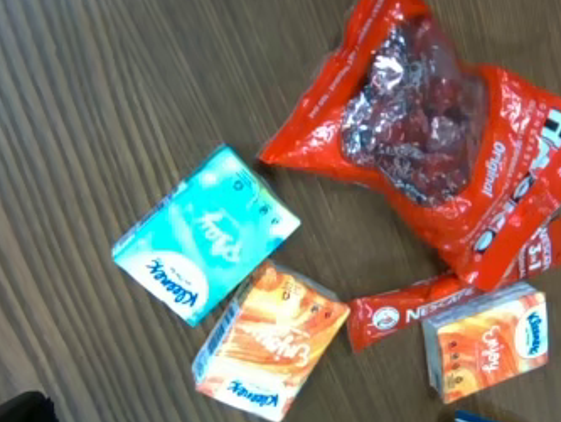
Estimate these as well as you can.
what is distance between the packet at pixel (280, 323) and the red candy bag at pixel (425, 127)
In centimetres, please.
12.0cm

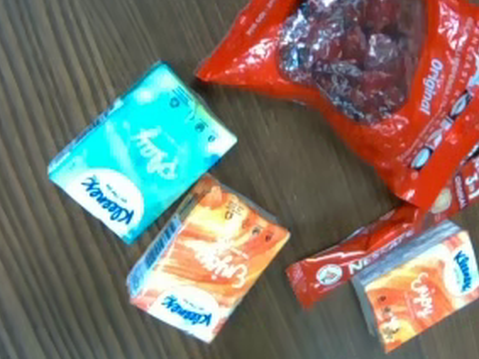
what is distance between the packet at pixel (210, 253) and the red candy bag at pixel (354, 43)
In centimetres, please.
12.5cm

